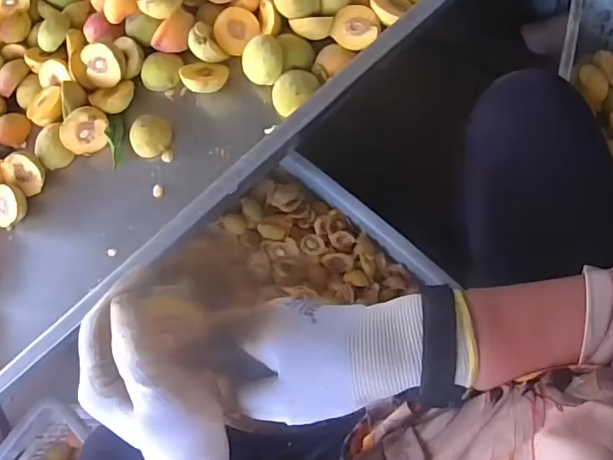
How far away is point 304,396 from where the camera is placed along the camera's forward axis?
0.303 metres

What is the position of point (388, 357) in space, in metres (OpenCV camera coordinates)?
(0.050, 0.074, 0.302)

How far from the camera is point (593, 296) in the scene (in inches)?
11.38

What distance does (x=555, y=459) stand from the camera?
0.680ft

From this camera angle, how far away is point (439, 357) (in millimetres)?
298

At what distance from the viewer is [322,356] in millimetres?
301

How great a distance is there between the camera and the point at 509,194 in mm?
485

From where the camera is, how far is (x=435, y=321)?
0.301 metres

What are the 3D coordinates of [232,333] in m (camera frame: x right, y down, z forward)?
(-0.045, 0.065, 0.324)

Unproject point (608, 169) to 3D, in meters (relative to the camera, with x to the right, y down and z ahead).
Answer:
(0.300, -0.054, 0.453)

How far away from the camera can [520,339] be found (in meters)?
0.293

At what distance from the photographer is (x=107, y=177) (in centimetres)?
64.1
